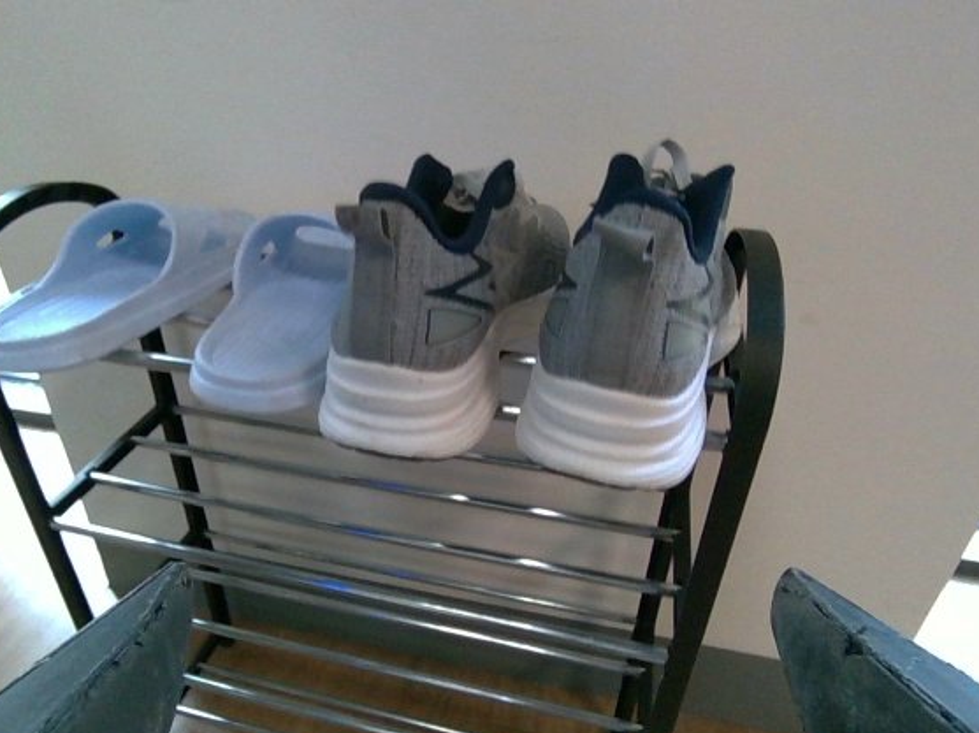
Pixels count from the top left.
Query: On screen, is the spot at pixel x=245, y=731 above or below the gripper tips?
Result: Below
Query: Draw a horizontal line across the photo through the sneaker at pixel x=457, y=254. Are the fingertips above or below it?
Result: Below
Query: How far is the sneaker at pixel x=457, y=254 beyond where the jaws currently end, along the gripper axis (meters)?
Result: Around 0.212 meters
